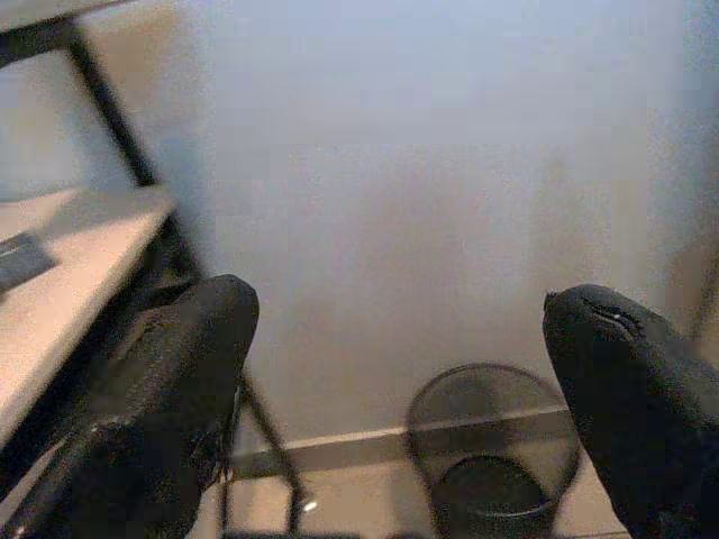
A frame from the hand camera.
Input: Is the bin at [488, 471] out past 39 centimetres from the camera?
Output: Yes
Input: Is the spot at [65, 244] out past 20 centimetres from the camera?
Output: Yes
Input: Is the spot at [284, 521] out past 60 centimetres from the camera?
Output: Yes
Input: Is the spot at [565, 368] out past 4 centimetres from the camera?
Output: Yes
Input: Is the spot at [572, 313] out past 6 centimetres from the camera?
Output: Yes
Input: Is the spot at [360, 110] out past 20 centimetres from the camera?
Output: Yes
